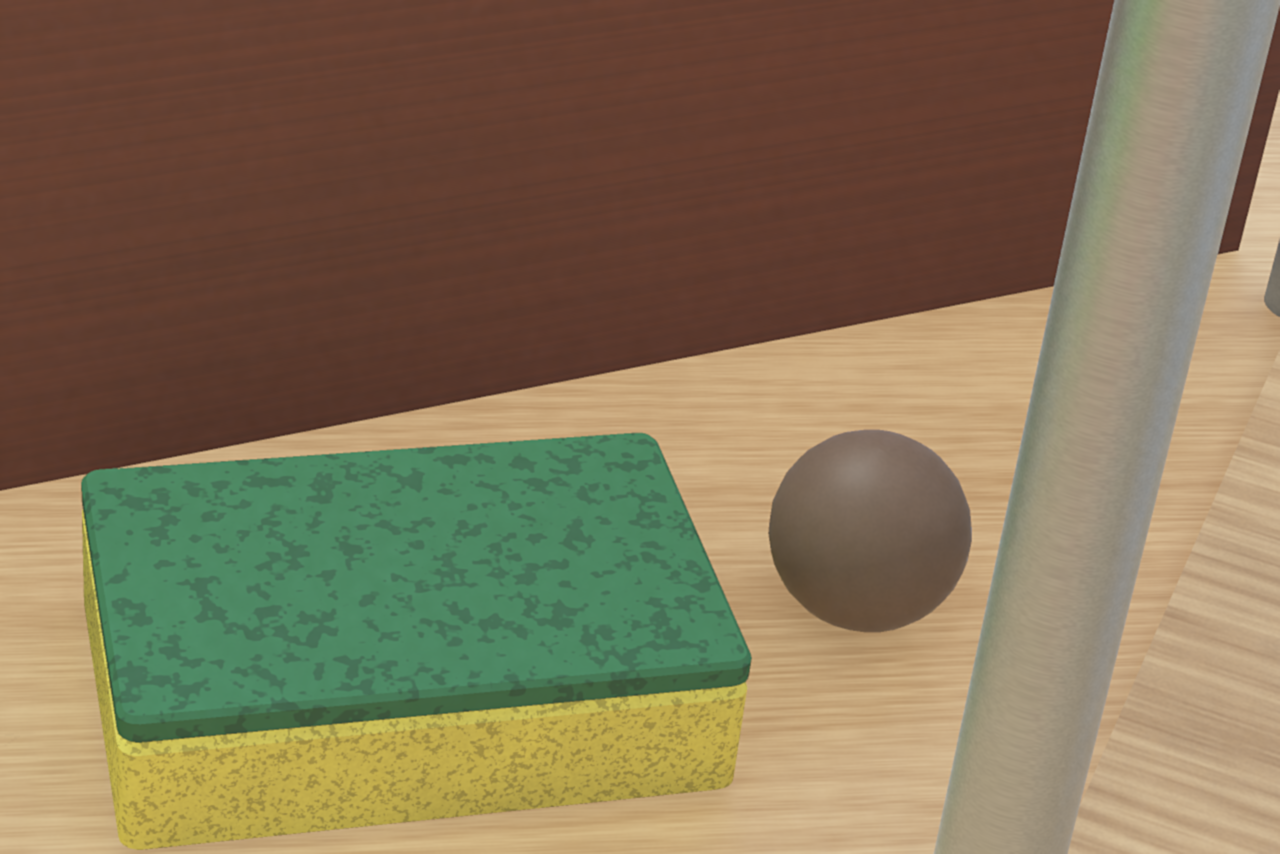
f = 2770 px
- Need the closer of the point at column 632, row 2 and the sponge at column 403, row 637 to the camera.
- the sponge at column 403, row 637
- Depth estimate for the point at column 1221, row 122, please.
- 32.4 centimetres
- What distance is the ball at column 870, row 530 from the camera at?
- 52.5 centimetres
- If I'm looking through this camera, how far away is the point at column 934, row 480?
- 53.1 centimetres
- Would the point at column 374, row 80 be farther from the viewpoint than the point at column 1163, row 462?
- yes
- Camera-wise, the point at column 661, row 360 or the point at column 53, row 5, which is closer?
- the point at column 53, row 5
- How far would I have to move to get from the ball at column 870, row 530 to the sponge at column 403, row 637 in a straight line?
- 9.5 centimetres
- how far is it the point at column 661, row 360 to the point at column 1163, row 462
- 27.4 centimetres
